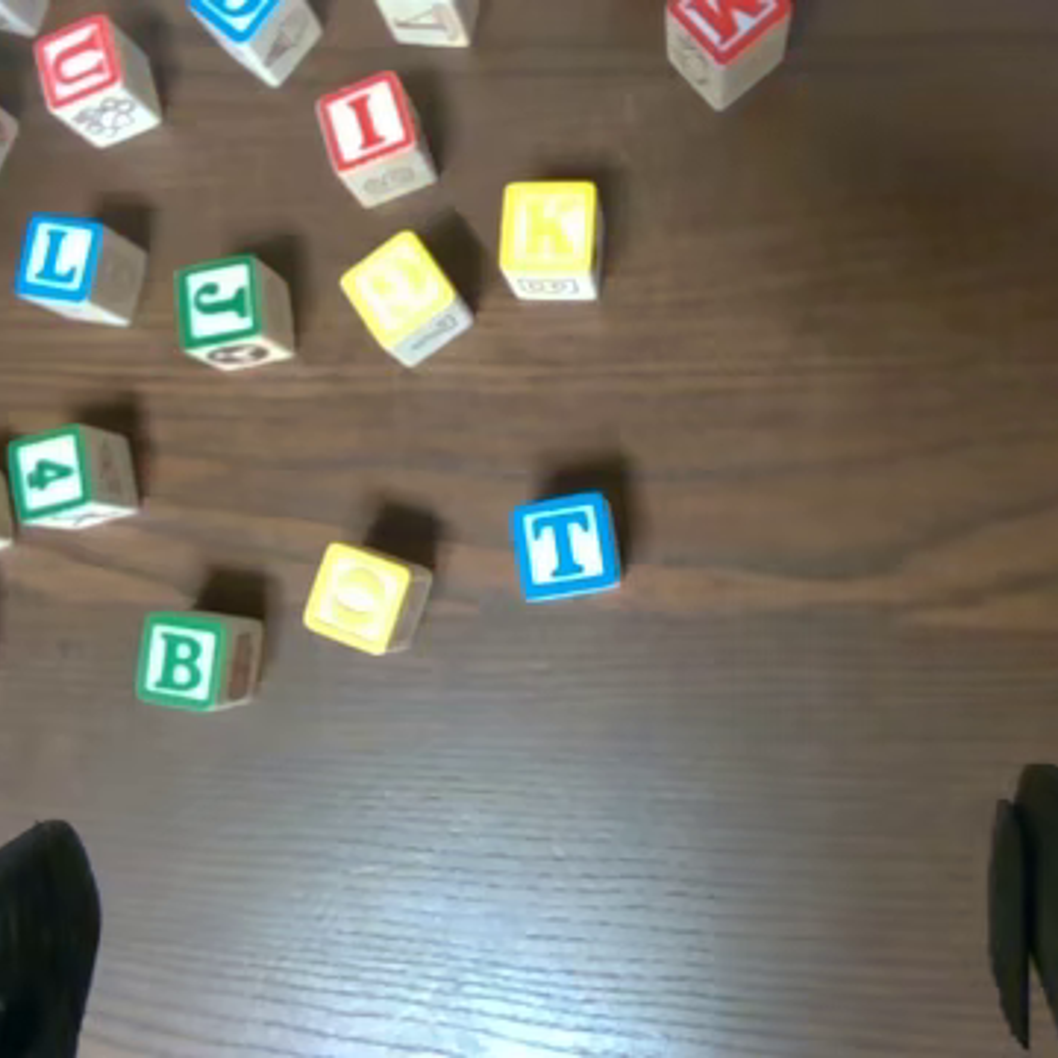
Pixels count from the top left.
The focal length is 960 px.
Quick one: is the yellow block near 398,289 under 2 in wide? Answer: Yep.
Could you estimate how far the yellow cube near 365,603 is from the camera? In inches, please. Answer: Approximately 12.3 in.
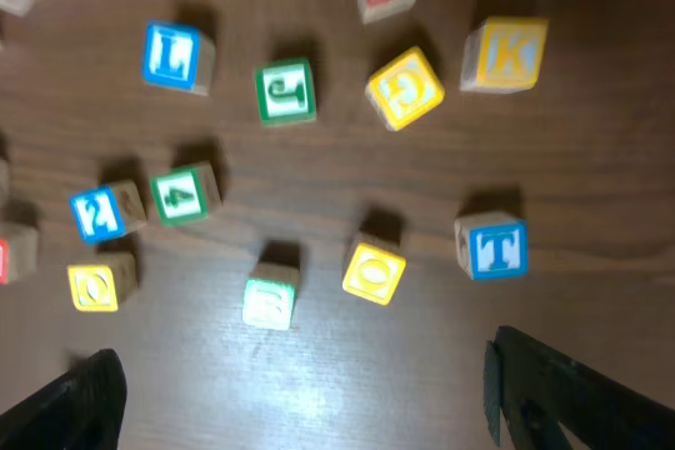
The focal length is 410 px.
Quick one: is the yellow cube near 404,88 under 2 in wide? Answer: Yep.
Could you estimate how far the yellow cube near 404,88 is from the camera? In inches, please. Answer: Approximately 8.3 in.
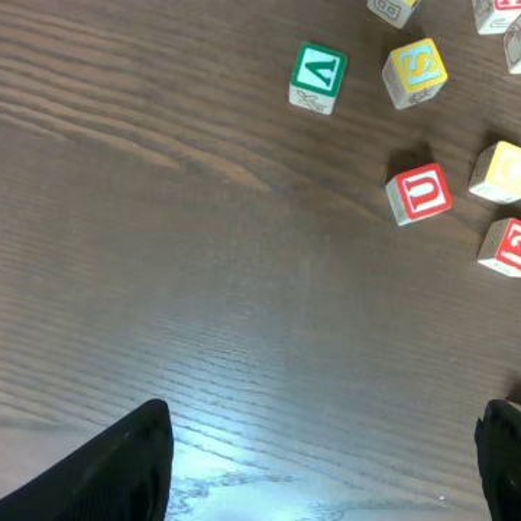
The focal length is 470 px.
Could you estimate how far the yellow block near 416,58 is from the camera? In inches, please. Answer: Approximately 11.8 in.
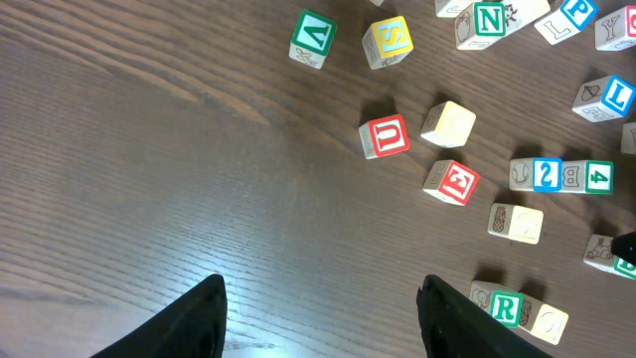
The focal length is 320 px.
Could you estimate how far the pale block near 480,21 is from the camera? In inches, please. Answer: Approximately 10.8 in.
